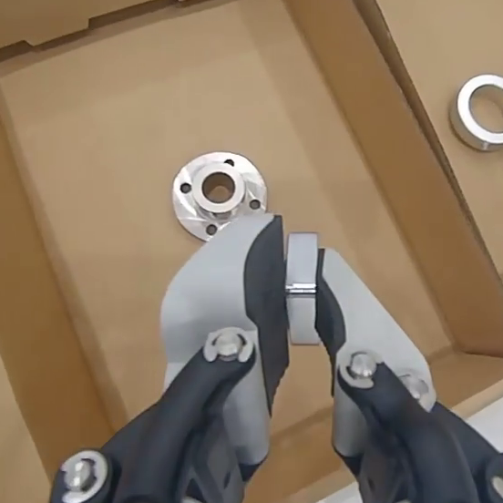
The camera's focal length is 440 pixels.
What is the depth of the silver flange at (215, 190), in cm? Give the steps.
Actual size ≈ 5.7 cm
Opposite edges: (174, 212), (258, 169)
Size in the image = √((258 - 174)² + (212 - 169)²) = 94 px
Depth = focal length × actual size / size in the image = 440 × 5.7 / 94 = 26.7 cm
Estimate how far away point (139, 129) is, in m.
0.27
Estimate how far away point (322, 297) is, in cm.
11.6
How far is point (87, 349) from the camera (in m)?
0.24
